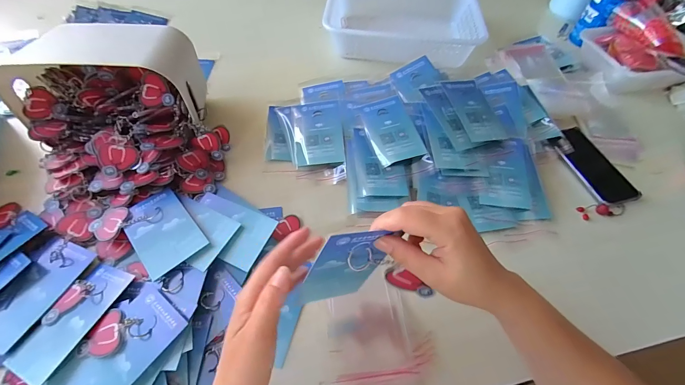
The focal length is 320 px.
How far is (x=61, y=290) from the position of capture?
41.0cm

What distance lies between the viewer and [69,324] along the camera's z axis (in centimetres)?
37.7

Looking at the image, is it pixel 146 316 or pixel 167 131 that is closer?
pixel 146 316

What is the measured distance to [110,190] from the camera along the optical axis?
19.22 inches

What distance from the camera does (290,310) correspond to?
41.1 centimetres

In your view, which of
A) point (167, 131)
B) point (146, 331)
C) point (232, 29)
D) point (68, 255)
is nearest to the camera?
point (146, 331)

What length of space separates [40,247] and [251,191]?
0.945ft

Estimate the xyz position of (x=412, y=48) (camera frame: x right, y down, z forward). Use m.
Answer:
(0.155, -0.317, 0.701)

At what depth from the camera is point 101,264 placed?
43.6cm

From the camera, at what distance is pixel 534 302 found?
277 mm

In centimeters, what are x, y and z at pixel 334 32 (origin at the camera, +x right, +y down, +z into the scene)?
(-1.9, -36.7, 73.0)

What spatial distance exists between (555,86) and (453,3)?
36.0 cm

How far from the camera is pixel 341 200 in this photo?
0.511 metres

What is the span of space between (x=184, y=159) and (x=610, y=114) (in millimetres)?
840

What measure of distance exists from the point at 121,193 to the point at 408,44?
620mm

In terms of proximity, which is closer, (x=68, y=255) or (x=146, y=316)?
(x=146, y=316)

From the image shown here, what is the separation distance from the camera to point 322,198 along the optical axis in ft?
1.690

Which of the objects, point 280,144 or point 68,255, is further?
point 280,144

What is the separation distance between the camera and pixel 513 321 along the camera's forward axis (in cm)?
27.6

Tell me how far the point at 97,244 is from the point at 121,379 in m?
0.207

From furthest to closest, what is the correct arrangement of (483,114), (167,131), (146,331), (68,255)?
(483,114), (167,131), (68,255), (146,331)

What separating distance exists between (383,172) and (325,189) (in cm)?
9.8

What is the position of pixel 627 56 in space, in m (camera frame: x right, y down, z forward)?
(0.609, -0.291, 0.680)
